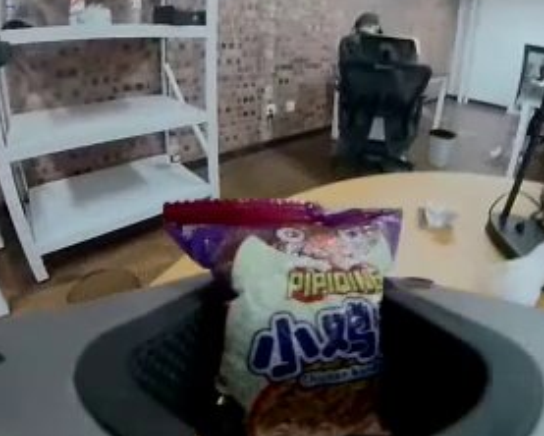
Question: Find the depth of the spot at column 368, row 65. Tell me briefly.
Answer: The spot at column 368, row 65 has a depth from the camera of 54.9 in.

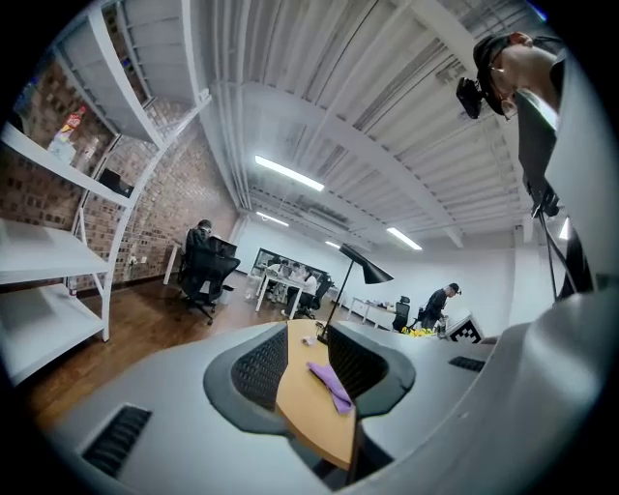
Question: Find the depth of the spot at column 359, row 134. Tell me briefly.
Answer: The spot at column 359, row 134 has a depth from the camera of 66.3 in.

